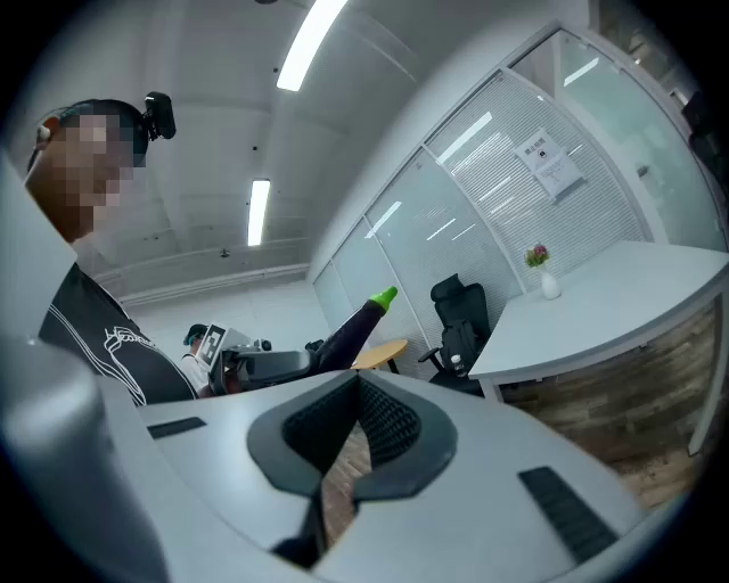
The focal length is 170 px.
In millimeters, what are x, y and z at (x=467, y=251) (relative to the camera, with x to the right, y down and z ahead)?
(961, -337, 1427)

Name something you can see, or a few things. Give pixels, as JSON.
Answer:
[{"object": "eggplant", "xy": [353, 325]}]

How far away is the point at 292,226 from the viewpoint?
12.341 ft

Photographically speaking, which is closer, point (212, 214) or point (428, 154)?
point (428, 154)

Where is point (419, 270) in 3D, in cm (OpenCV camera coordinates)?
(63.7, -19.4, 187.8)

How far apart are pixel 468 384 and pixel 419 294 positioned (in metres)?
1.11

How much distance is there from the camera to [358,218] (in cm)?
242.7

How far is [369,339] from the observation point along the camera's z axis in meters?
2.83

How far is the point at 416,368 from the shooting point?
2.15 m

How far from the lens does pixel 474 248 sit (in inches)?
54.06

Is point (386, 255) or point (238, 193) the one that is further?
point (238, 193)

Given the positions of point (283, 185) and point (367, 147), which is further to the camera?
point (283, 185)

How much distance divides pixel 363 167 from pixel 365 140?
42.6 centimetres

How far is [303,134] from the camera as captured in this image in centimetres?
205.9

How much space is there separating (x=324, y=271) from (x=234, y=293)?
2.10 metres

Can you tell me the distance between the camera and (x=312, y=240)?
12.235 feet

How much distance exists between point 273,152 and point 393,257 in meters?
2.50

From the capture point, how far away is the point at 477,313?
1.27 m
